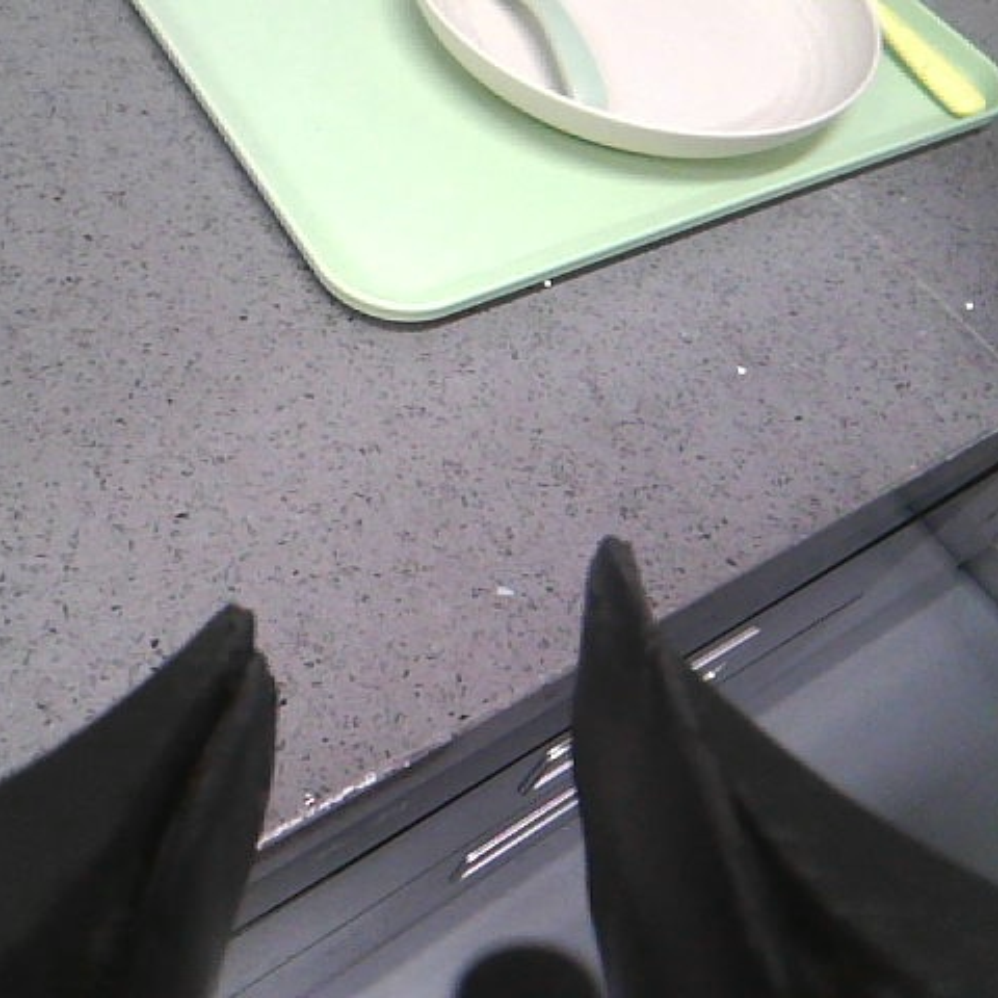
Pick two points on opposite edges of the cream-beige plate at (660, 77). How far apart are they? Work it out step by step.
Actual size ≈ 17.5 cm
Opposite edges: (479, 79), (870, 79)
Size in pixels = 870 - 479 = 391 px
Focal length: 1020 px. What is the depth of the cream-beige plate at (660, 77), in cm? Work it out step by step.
Depth = focal length * actual size / size in pixels = 1020 * 17.5 / 391 = 45.7 cm
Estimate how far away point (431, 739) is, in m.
0.285
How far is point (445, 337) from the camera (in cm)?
36.7
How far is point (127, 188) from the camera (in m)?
0.383
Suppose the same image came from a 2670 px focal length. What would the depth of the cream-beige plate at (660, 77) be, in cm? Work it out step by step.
Depth = focal length * actual size / size in pixels = 2670 * 17.5 / 391 = 119.5 cm
